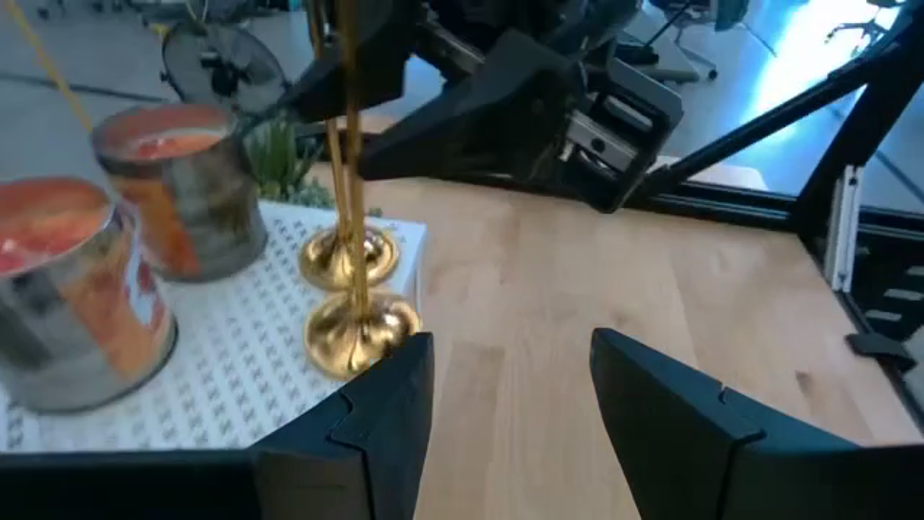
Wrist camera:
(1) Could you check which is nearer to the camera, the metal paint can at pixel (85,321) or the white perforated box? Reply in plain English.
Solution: Of the metal paint can at pixel (85,321) and the white perforated box, the one in front from the camera's view is the metal paint can.
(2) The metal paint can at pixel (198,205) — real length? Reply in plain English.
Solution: The estimated length of the metal paint can at pixel (198,205) is 107mm.
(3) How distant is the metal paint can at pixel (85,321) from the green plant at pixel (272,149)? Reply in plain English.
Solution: Between the green plant at pixel (272,149) and the metal paint can at pixel (85,321), the distance is 310mm.
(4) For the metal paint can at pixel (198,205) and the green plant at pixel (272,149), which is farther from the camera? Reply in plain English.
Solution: Between the green plant at pixel (272,149) and the metal paint can at pixel (198,205), the one that lies farther from the camera is the green plant.
